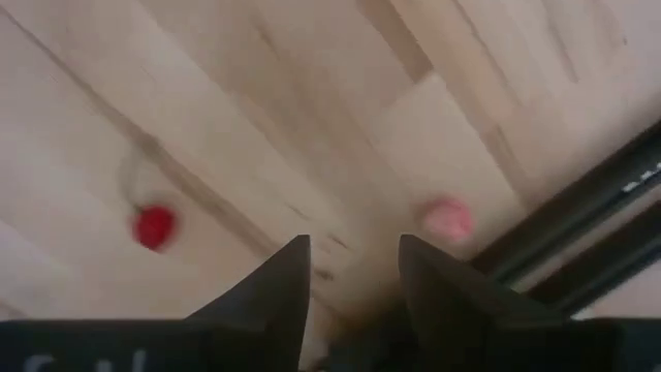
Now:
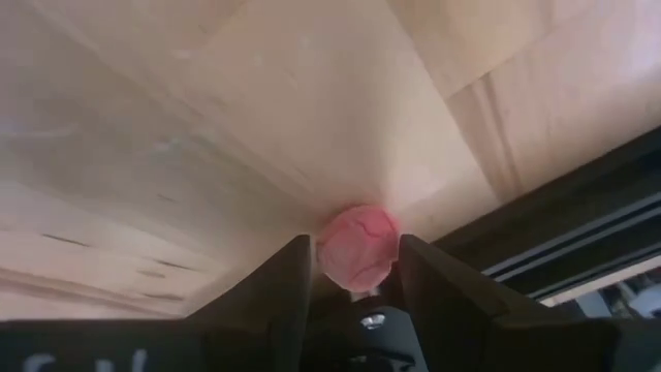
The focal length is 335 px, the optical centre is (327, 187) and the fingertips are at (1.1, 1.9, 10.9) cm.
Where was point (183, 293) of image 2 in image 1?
[335, 272]
